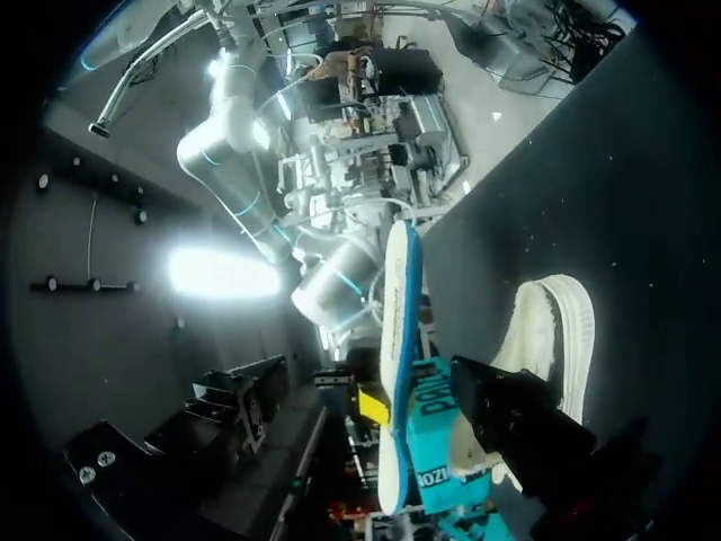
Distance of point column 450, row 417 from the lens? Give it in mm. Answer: 377
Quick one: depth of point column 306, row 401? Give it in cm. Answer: 500.2
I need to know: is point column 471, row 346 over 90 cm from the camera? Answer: no
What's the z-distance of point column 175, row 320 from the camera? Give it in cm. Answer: 212.5
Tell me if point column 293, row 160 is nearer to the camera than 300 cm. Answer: yes
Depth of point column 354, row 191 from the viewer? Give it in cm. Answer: 364.5
